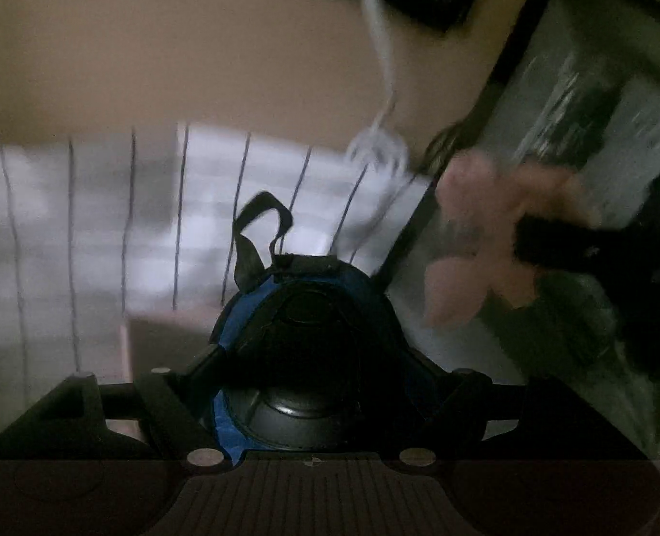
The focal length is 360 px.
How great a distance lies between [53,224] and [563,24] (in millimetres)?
400

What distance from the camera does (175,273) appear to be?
0.942 ft

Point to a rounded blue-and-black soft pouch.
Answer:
(305,314)

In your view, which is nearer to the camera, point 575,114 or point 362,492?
point 362,492

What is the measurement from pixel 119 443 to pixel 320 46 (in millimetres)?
274

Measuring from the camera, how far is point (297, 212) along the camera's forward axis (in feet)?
1.018

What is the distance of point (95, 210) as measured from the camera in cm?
21.3

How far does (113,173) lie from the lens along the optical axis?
204 mm

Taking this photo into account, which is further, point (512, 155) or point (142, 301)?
point (142, 301)

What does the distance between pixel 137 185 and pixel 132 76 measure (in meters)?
0.080

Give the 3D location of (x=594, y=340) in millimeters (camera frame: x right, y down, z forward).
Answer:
(188, 51, 200)

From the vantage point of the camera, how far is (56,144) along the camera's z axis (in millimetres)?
156

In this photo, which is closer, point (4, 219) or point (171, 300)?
point (4, 219)

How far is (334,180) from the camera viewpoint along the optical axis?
0.292 meters

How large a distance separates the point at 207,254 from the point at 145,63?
16.6 centimetres

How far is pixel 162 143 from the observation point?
23.0 cm

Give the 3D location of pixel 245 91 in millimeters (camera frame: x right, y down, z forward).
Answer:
(-61, -130, 238)

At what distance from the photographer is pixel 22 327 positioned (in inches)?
7.79

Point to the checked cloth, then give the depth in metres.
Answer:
[94, 218], 0.219 metres
